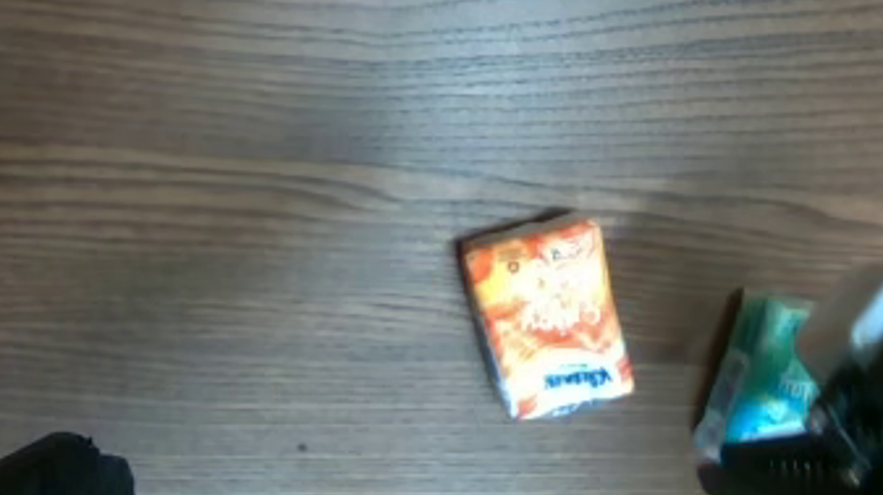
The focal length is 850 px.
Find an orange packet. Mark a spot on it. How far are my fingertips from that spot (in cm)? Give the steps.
Where the fingertips would meet: at (512, 489), depth ≈ 9.5 cm
Orange packet: at (535, 265), depth ≈ 32.5 cm
Ahead = object depth - fingertip depth = 32.5 - 9.5 = 23.0 cm
Right of the fingertips ≈ 0.7 cm
Down from the fingertips ≈ -0.4 cm
Straight-line distance = √(ahead² + right² + down²) = √(23.0² + 0.7² + (-0.4)²) = 23.0 cm
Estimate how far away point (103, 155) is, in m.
0.309
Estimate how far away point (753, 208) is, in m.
0.378
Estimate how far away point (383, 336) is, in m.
0.345
